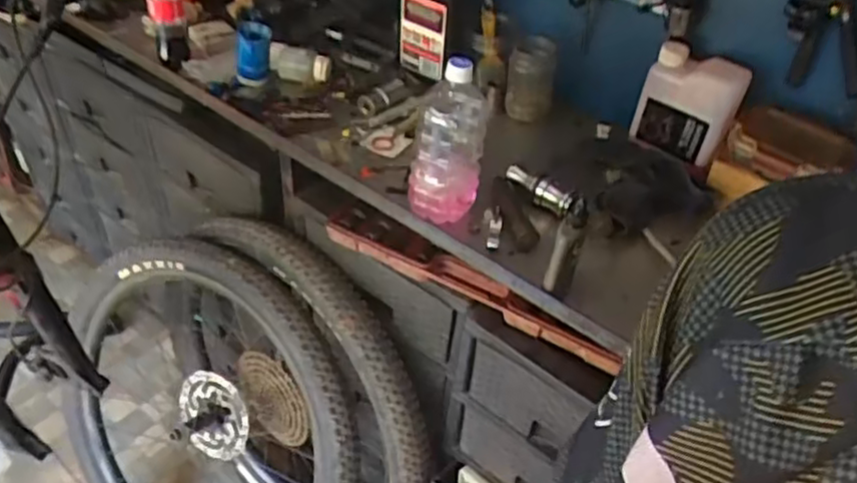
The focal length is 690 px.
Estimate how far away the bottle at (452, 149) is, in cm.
87.4
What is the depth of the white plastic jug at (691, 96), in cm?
96.4
